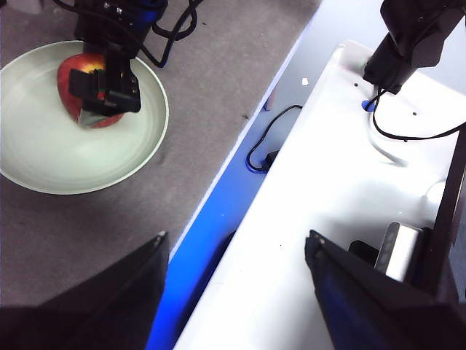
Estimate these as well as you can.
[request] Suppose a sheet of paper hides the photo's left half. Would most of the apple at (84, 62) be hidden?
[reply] yes
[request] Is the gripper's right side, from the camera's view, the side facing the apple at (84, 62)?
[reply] no
